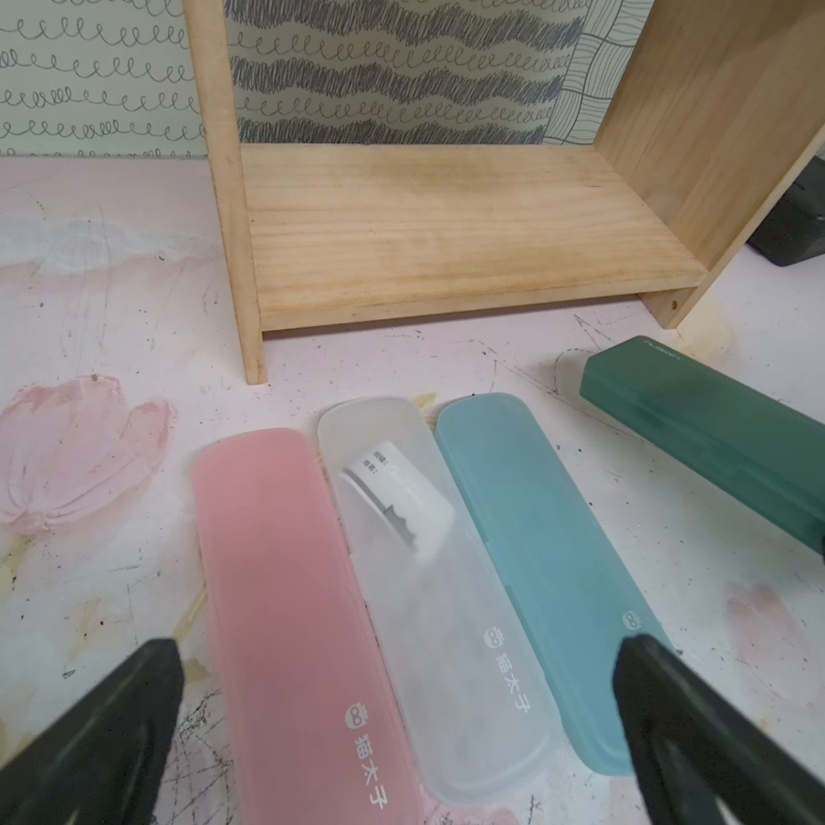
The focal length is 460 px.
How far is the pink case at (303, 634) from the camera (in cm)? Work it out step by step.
Real span ≈ 7.8 cm
Opposite edges: (212, 651), (369, 622)
Span in the image = √((369 − 212)² + (651 − 622)²) = 160 px
Distance from the camera = focal length × real span ÷ span in the image = 460 × 7.8 ÷ 160 = 22.4 cm
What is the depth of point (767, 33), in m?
0.329
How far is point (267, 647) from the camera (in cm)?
23.2
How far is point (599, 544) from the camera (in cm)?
28.4
